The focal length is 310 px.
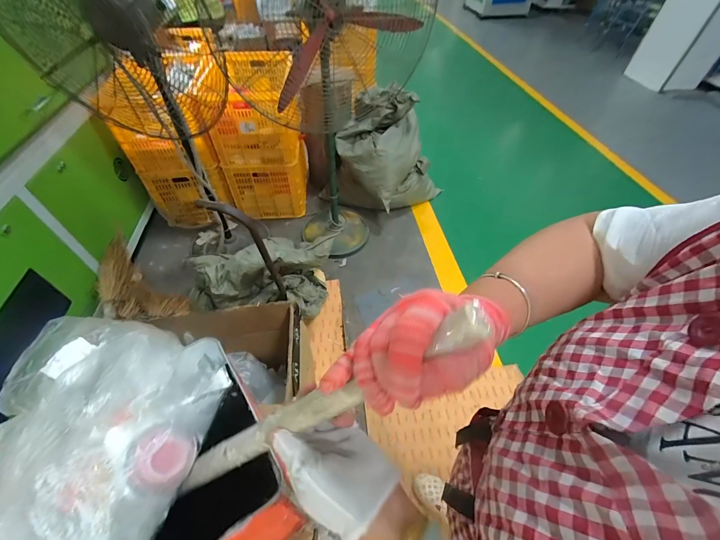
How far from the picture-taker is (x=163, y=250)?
5.989 ft

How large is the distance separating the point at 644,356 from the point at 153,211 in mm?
2216

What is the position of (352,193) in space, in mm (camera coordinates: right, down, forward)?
(-44, -465, 1879)

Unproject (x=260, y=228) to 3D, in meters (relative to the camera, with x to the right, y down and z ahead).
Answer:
(-0.623, -0.261, 1.935)

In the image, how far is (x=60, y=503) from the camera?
25.1 centimetres

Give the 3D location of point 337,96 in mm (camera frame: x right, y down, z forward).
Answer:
(-123, -957, 1713)

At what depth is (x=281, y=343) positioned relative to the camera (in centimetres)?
117.2

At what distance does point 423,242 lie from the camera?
185.1 centimetres

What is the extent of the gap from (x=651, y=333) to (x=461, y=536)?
358mm

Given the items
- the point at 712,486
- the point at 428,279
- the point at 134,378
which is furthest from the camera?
the point at 428,279

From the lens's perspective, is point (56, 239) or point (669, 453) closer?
point (669, 453)

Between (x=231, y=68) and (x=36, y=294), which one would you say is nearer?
(x=36, y=294)

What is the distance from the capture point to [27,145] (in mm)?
1161

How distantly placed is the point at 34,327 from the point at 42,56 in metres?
0.902

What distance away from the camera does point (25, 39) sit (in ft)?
3.107

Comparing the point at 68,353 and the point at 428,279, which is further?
the point at 428,279

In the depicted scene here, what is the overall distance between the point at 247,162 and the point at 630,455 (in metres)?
1.831

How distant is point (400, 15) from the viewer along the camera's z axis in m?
1.093

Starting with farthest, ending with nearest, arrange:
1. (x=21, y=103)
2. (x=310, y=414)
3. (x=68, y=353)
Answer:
(x=21, y=103) > (x=68, y=353) > (x=310, y=414)

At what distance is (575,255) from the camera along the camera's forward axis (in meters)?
0.303

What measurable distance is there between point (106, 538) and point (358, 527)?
22.3 cm

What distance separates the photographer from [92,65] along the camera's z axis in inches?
39.52

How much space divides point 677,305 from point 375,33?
1241 millimetres
